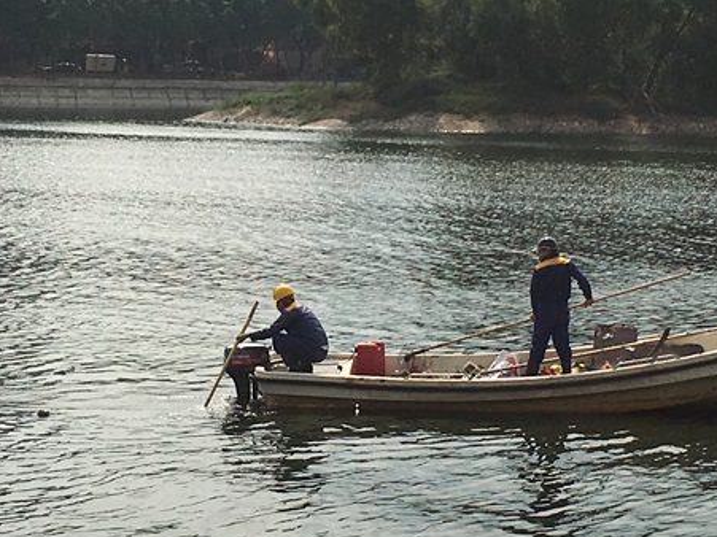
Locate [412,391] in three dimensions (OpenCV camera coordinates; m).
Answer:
(0.91, 2.07, 26.20)

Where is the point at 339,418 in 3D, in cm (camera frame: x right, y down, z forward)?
(-32, 254, 2636)

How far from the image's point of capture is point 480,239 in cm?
5357

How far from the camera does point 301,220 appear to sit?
194 feet

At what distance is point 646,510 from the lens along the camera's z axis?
2150 cm

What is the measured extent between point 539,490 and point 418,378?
4394 mm

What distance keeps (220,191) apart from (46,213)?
42.6 feet

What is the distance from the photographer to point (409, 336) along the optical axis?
34.4 m

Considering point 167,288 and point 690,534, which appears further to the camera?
point 167,288

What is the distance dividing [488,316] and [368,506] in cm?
1614

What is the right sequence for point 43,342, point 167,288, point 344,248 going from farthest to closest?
point 344,248 → point 167,288 → point 43,342

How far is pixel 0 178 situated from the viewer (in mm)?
74575

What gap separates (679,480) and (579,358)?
16.3 ft

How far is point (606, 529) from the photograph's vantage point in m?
20.7

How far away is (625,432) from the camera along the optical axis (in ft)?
83.7

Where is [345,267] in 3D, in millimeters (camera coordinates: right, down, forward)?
(-371, -24, 45464)

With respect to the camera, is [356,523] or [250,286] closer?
[356,523]

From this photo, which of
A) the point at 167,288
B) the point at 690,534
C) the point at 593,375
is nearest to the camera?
the point at 690,534

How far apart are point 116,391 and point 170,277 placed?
590 inches

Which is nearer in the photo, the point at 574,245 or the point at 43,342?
the point at 43,342

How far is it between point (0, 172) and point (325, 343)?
178 feet

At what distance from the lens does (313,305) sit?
126 feet

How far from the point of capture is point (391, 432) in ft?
83.5
